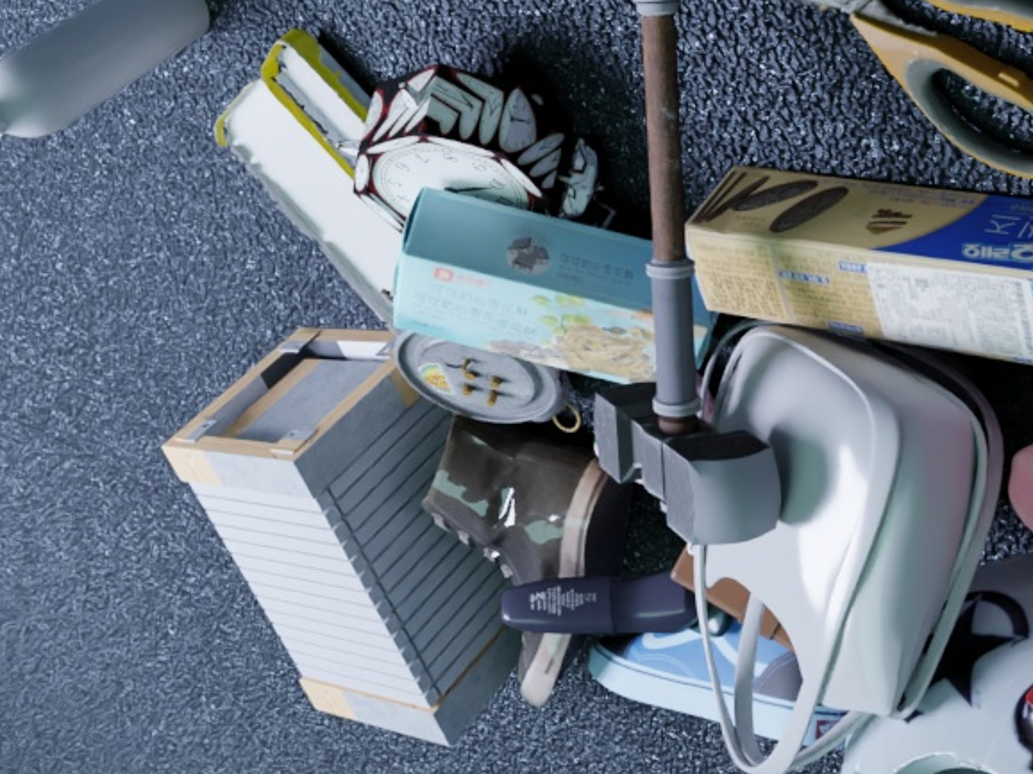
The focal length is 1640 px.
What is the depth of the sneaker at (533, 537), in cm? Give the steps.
Edge pixels: (526, 427), (528, 703)
True span parallel to the image plane ~ 18.6 cm
Span in the image = sqrt((528 - 526)**2 + (703 - 427)**2) = 276 px
Distance = focal length * true span / span in the image = 1640 * 18.6 / 276 = 110.5 cm
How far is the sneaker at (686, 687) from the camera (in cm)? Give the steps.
Edge pixels: (594, 644), (840, 715)
True span parallel to the image plane ~ 16.7 cm
Span in the image = sqrt((840 - 594)**2 + (715 - 644)**2) = 256 px
Distance = focal length * true span / span in the image = 1640 * 16.7 / 256 = 107.0 cm
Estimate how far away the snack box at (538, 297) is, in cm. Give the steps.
Edge pixels: (397, 258), (654, 322)
True span parallel to the image plane ~ 14.6 cm
Span in the image = sqrt((654 - 397)**2 + (322 - 258)**2) = 265 px
Distance = focal length * true span / span in the image = 1640 * 14.6 / 265 = 90.4 cm
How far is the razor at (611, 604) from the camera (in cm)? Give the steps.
Edge pixels: (501, 609), (694, 602)
True span parallel to the image plane ~ 11.9 cm
Span in the image = sqrt((694 - 501)**2 + (609 - 602)**2) = 193 px
Distance = focal length * true span / span in the image = 1640 * 11.9 / 193 = 101.1 cm
